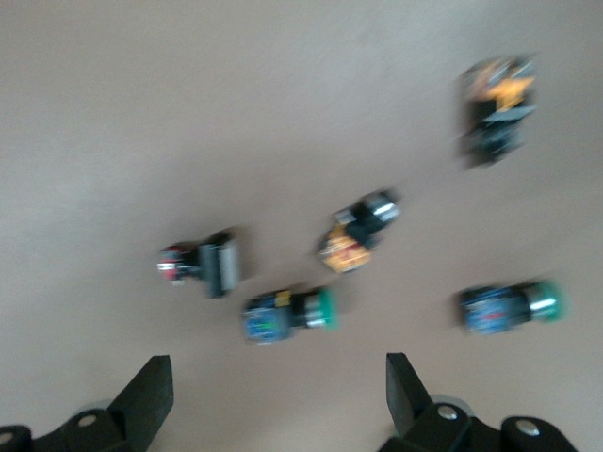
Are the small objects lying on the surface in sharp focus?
No, they look blurry, as if the camera was moving.

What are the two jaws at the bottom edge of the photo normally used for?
They are used to grasp and pick up objects.

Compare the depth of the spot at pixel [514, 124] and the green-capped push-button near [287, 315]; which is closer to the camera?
spot at pixel [514, 124]

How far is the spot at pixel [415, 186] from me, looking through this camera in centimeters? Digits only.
31.2

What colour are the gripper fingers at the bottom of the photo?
Black

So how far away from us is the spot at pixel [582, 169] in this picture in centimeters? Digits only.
31.0

